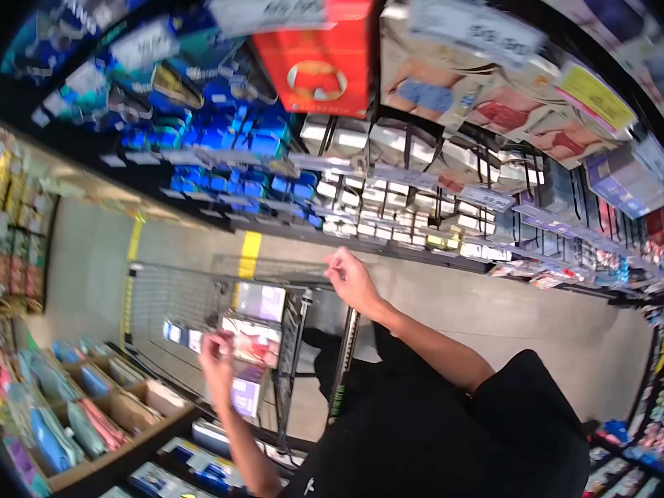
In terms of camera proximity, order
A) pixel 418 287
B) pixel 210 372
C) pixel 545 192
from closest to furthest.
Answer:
pixel 210 372 < pixel 545 192 < pixel 418 287

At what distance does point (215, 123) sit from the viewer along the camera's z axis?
49.3cm

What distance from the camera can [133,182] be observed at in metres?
0.898

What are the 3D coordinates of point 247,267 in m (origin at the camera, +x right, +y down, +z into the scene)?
(-0.499, 0.107, 1.444)

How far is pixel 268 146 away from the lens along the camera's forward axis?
1.510 feet

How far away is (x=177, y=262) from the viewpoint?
4.870ft

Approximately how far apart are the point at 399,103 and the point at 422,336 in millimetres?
377

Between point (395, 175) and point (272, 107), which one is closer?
point (395, 175)

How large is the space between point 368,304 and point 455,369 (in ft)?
0.601

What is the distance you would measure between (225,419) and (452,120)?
63.5 cm

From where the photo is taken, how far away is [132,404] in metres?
0.935

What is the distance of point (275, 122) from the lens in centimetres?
47.1

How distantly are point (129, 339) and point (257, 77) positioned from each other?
1.013 m

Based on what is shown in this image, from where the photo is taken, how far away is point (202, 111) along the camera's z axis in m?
0.498

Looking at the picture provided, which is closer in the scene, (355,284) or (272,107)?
(355,284)

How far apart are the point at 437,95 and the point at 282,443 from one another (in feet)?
2.608

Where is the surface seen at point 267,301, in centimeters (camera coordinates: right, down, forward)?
(-21.8, 17.7, 82.5)

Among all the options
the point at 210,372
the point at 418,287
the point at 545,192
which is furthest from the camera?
the point at 418,287

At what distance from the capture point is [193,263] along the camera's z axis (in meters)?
1.433

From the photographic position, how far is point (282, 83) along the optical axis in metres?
0.303

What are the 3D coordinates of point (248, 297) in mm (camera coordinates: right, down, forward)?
(-282, 164, 823)

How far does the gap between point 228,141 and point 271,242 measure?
0.978 m

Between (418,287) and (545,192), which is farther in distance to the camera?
(418,287)
